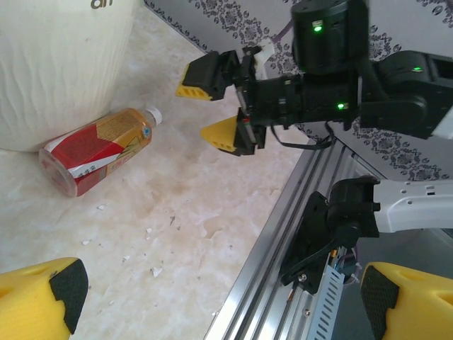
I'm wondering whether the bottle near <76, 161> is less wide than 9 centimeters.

yes

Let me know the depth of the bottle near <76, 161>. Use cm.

33.2

